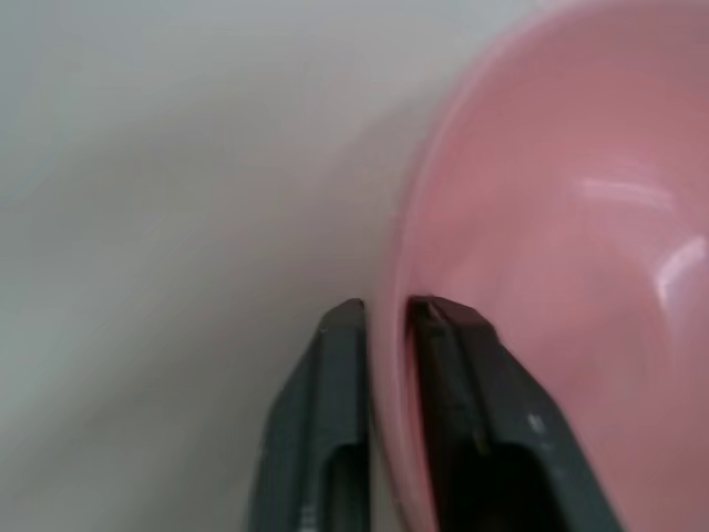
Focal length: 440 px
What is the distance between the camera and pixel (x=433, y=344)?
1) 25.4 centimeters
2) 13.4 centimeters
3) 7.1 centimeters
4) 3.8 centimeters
3) 7.1 centimeters
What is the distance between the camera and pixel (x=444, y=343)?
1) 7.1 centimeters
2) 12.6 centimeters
1) 7.1 centimeters
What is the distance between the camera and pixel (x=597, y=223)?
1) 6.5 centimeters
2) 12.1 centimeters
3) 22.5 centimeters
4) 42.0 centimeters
2) 12.1 centimeters
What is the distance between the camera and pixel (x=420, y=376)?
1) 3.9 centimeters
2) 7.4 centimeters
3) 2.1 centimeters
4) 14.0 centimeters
2) 7.4 centimeters
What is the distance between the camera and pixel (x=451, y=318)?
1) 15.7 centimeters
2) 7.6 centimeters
2) 7.6 centimeters
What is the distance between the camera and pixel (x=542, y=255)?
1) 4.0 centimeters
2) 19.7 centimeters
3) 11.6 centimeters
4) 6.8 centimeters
3) 11.6 centimeters
